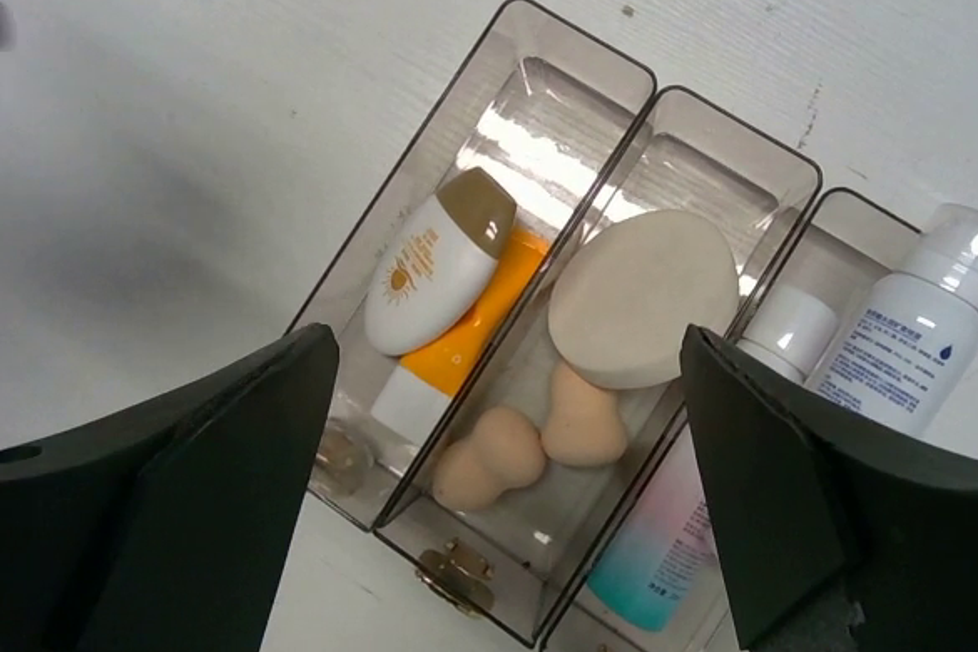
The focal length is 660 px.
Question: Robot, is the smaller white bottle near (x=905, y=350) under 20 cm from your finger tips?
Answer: yes

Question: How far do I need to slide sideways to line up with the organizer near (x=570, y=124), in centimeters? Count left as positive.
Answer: -2.3

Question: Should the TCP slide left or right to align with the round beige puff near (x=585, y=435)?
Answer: right

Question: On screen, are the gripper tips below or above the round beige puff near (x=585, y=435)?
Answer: above

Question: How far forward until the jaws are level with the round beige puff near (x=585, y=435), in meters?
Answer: 0.043

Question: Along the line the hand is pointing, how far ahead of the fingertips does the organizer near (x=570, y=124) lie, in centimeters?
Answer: 19.0

